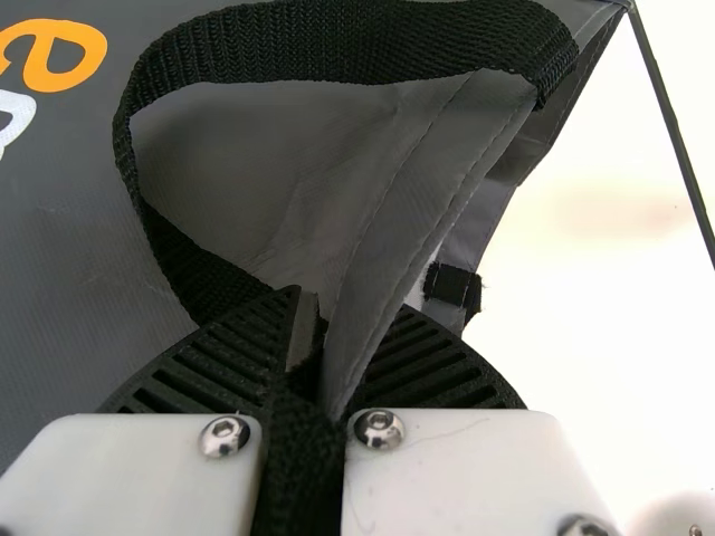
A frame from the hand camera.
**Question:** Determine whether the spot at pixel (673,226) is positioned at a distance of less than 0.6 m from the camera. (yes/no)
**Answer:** yes

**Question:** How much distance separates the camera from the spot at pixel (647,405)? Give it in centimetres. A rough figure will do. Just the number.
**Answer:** 33

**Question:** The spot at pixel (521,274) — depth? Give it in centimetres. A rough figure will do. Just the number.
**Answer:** 35

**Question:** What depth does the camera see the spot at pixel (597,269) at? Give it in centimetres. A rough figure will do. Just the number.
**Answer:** 37

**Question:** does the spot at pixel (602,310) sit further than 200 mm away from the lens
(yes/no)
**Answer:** yes

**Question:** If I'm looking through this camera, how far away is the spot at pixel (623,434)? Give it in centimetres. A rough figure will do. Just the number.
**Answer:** 32

